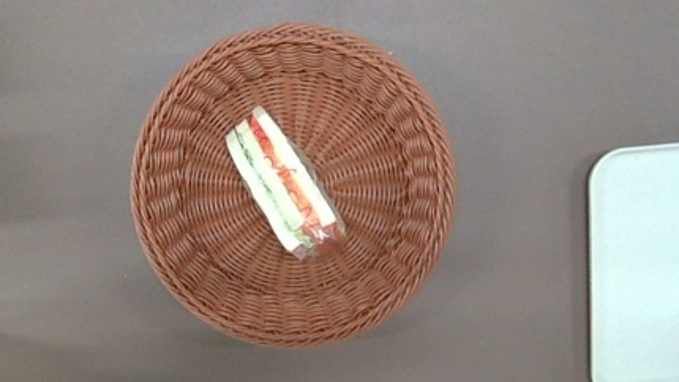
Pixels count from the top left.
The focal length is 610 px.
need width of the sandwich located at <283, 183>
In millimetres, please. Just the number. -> 49
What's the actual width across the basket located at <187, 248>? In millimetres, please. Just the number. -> 294
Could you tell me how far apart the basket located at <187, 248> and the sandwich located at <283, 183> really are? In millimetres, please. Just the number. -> 142
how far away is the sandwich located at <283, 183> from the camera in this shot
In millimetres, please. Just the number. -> 508
